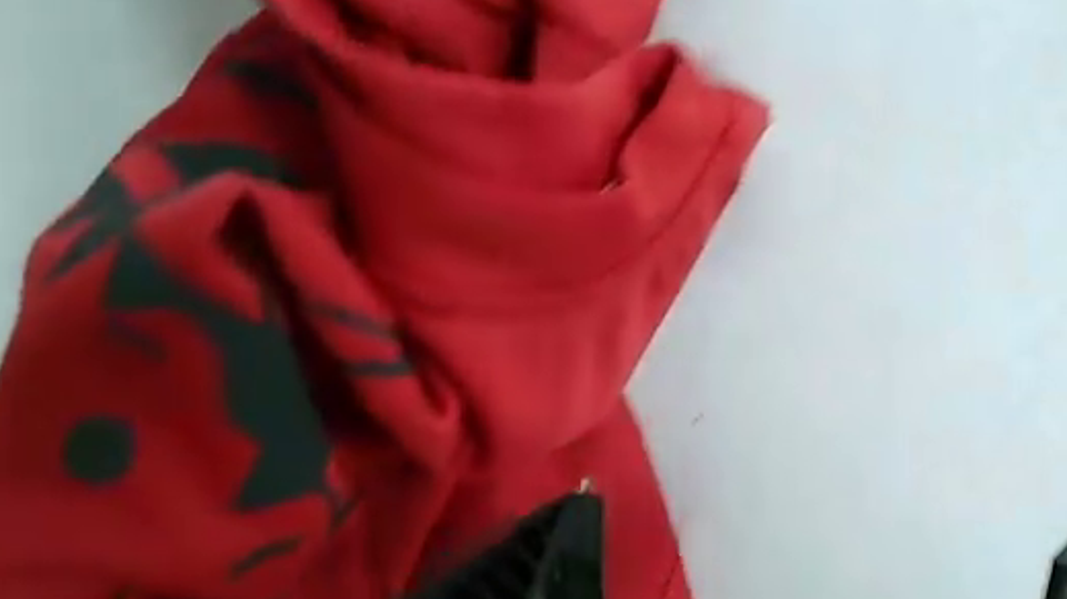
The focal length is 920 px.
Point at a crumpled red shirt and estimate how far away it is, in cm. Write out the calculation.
Pixel: (401, 271)
Opposite edges: (19, 312), (665, 312)
Apparent size = 665 − 19 = 646 px
True size ≈ 9.7 cm
Depth = focal length × true size / apparent size = 920 × 9.7 / 646 = 13.8 cm
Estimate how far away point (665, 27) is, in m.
0.176
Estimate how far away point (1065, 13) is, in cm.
16.5
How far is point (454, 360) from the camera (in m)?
0.140
